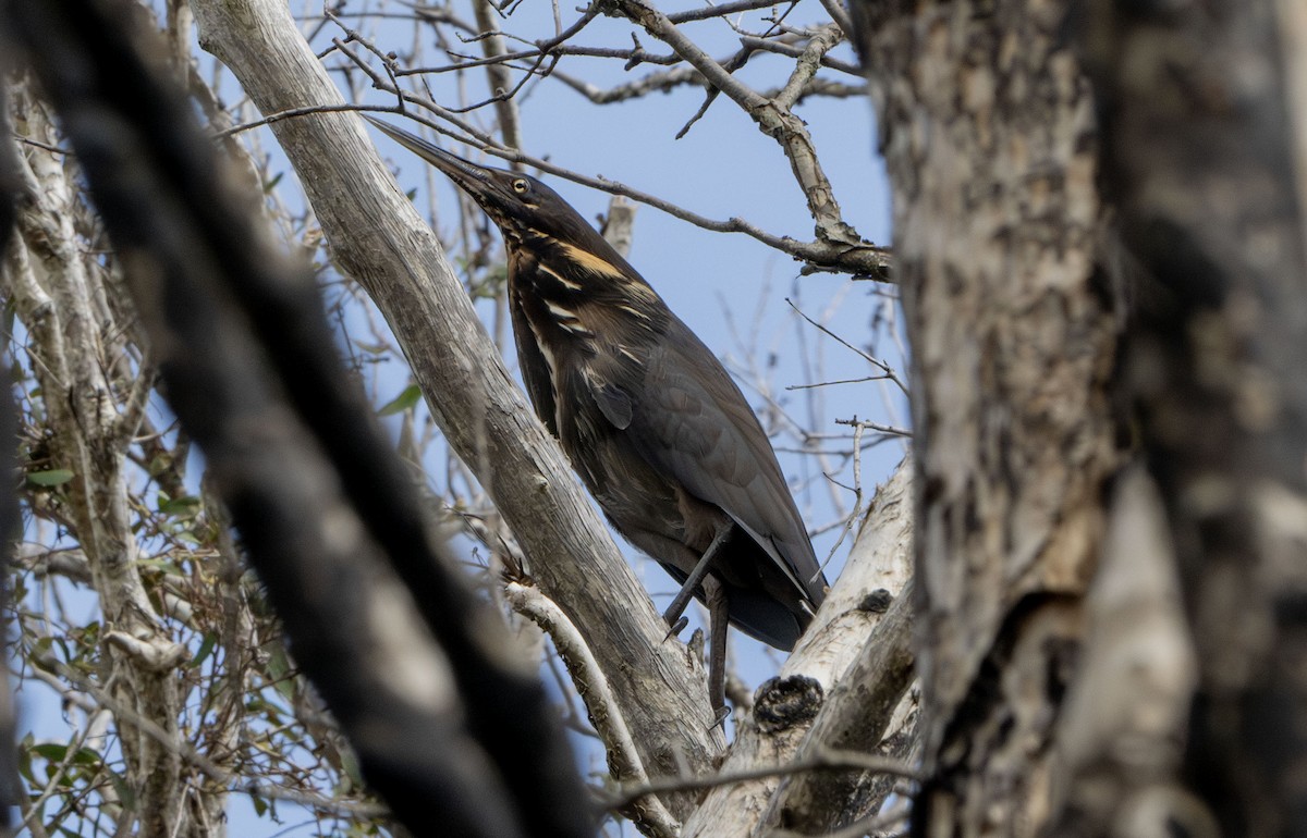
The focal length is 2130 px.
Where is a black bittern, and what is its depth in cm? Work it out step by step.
Pixel: (646, 416)
Endpoints: (368, 118), (792, 645)
Size in pixels = √((792 - 368)² + (645 - 118)²) = 676 px
Actual size ≈ 45.0 cm
Distance = focal length × actual size / size in pixels = 2130 × 45.0 / 676 = 141.8 cm
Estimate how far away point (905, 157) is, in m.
0.705
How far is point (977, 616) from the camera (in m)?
0.690
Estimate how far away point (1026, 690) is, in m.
0.683
